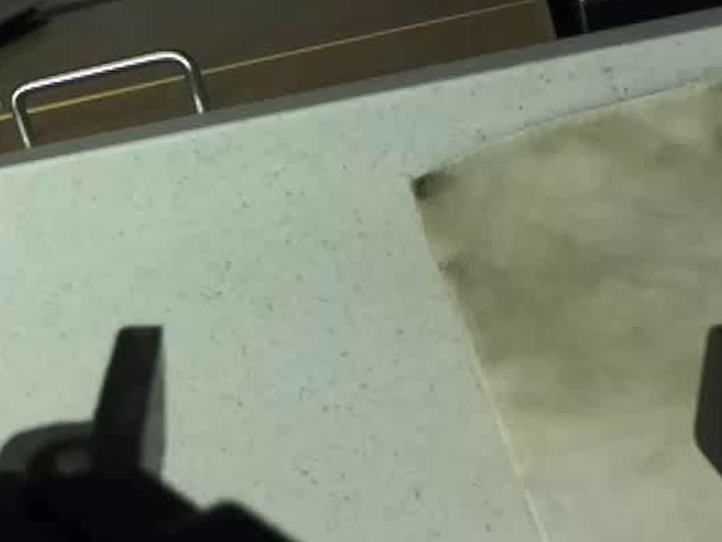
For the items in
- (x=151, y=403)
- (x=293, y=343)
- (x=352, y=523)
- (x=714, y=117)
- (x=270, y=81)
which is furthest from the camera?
(x=270, y=81)

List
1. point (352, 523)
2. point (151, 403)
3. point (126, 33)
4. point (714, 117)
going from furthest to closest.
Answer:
1. point (126, 33)
2. point (352, 523)
3. point (714, 117)
4. point (151, 403)

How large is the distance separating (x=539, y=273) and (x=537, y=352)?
0.119 ft

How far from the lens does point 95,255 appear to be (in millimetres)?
425

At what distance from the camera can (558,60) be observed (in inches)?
14.36

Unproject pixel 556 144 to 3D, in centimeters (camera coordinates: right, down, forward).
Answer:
(7.1, -4.7, 37.6)

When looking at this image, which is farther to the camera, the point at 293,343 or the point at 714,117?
the point at 293,343

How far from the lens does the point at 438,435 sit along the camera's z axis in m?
0.44

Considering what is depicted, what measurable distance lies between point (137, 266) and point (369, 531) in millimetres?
163

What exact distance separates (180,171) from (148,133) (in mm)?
23

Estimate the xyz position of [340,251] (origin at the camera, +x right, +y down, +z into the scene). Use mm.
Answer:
(-9, -8, 408)

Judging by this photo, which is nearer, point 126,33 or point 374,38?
point 374,38

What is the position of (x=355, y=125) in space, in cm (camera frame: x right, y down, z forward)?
(-0.3, -5.7, 38.5)

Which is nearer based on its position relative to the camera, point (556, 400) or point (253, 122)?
point (253, 122)

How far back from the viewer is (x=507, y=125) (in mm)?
377

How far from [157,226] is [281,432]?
11.0cm

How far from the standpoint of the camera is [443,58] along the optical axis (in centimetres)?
49.2

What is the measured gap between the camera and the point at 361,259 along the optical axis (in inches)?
16.08

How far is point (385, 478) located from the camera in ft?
1.49

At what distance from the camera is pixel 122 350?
0.461 feet

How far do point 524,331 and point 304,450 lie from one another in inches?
4.54

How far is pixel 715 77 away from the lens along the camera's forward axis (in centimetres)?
35.7

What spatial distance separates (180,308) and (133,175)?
0.208 ft
